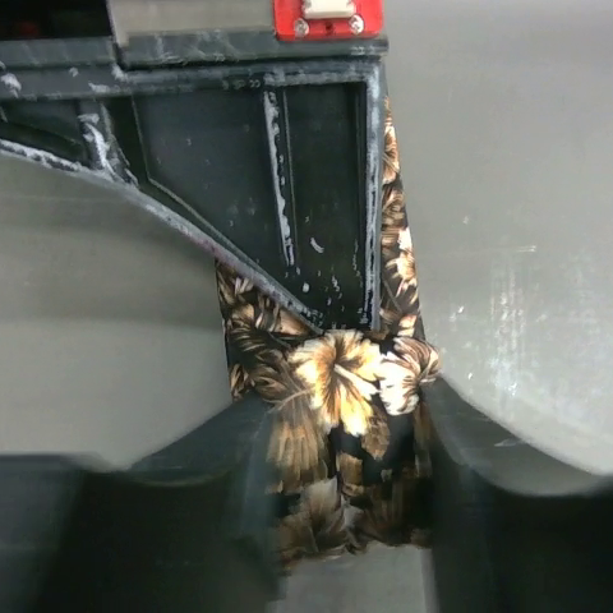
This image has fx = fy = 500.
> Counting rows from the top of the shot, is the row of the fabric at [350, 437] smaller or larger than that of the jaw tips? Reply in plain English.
The row number is larger for the fabric at [350, 437].
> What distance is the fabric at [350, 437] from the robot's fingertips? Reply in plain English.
Straight-line range from the fingertips to the fabric at [350, 437]: 3 centimeters.
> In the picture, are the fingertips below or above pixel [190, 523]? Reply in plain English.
The fingertips appear above pixel [190, 523] in the picture.
